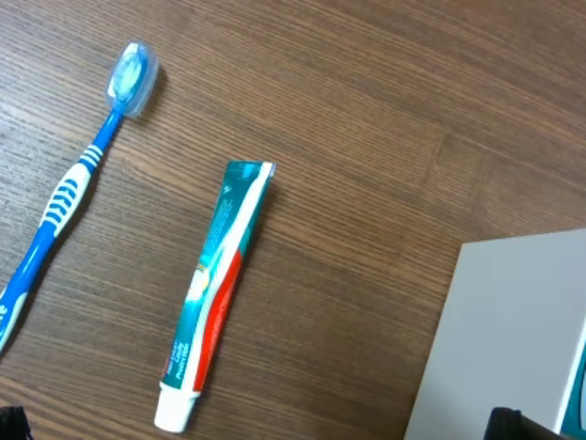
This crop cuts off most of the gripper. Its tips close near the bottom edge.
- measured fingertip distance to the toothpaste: 14.2 cm
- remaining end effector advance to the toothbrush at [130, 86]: 17.7 cm
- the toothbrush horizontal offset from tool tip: 6.3 cm left
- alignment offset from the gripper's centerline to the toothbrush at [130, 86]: 6.3 cm left, 4.8 cm up
